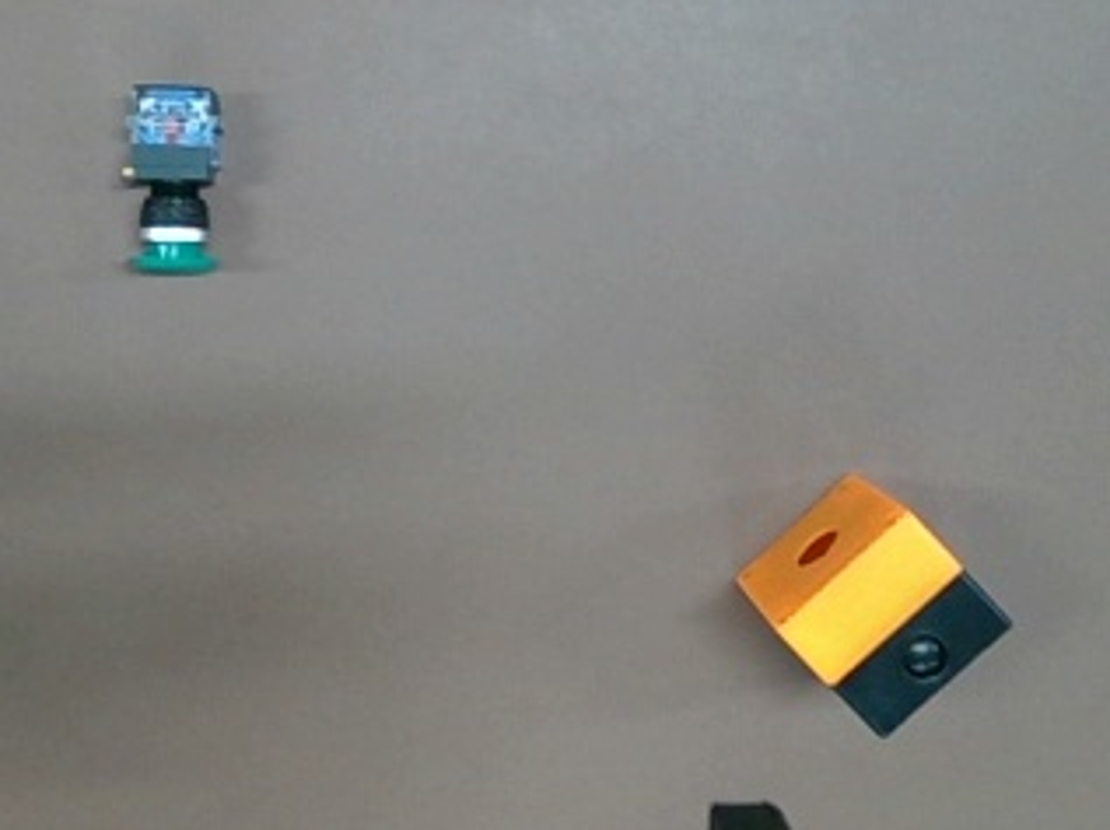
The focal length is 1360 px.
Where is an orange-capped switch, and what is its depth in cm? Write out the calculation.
Location: (856, 586)
Edge pixels: (799, 522), (944, 679)
Apparent size = sqrt((944 - 799)**2 + (679 - 522)**2) = 214 px
True size ~ 8.8 cm
Distance = focal length * true size / apparent size = 1360 * 8.8 / 214 = 55.9 cm
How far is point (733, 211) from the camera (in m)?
0.593
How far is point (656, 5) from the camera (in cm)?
58.3
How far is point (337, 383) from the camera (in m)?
0.605
